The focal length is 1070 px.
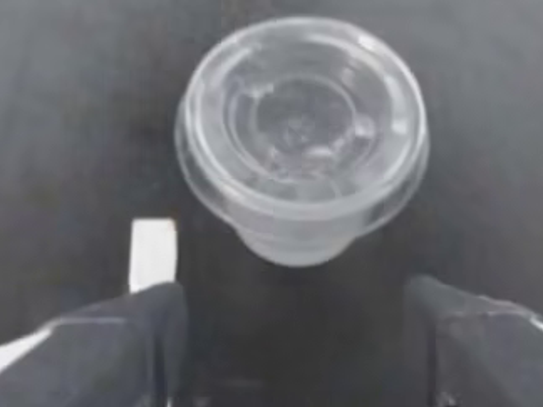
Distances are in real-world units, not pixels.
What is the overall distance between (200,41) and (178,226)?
0.047 metres

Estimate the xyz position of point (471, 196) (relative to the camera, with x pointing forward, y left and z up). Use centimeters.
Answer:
(22.4, -4.2, 0.1)

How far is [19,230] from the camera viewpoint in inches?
8.58

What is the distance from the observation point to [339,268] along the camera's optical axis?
0.215m

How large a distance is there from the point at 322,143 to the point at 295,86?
0.042 feet

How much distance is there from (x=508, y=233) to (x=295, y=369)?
54 millimetres

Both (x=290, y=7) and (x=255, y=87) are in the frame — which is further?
(x=290, y=7)

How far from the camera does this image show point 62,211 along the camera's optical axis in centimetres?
22.0

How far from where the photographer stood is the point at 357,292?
21.3cm

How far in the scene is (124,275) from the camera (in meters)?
0.213

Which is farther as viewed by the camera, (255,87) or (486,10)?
(486,10)

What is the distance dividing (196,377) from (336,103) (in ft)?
0.192

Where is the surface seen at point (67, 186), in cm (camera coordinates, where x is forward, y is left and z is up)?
(22.3, 4.2, 0.3)

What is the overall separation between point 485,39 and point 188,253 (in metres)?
0.086

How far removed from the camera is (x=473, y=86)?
0.238 m

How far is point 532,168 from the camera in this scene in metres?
0.228

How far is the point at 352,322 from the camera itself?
209 millimetres

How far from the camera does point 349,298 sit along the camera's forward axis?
0.212 meters

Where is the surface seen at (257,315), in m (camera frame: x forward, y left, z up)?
(0.210, 0.003, -0.022)
